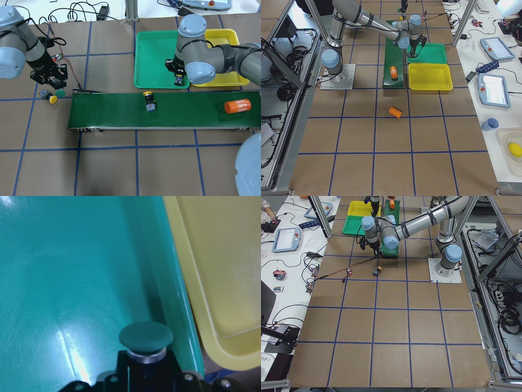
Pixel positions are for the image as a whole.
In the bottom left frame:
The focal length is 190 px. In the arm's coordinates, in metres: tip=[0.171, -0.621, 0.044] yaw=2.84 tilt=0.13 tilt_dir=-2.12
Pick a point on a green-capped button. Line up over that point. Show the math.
Green-capped button: pixel (146, 337)
Where the gripper would land: (145, 362)
Gap right in the image ≈ -0.001 m
Gap up in the image ≈ 0.026 m
Image right, in the arm's axes = (cos(yaw), sin(yaw)) = (cos(2.84), sin(2.84)) = (-0.955, 0.297)
Image up, in the arm's axes = (-sin(yaw), cos(yaw)) = (-0.297, -0.955)
Move = gap right × image right + gap up × image up = -0.001 × (-0.955, 0.297) + 0.026 × (-0.297, -0.955) = (-0.007, -0.025) m
New position = tip + move = (0.171, -0.621) + (-0.007, -0.025) = (0.164, -0.646) m
Distance to move = √((-0.007)² + (-0.025)²) = 0.026 m
Lined up before moving (within 0.02 m)? 0.026 ≥ 0.02, so no
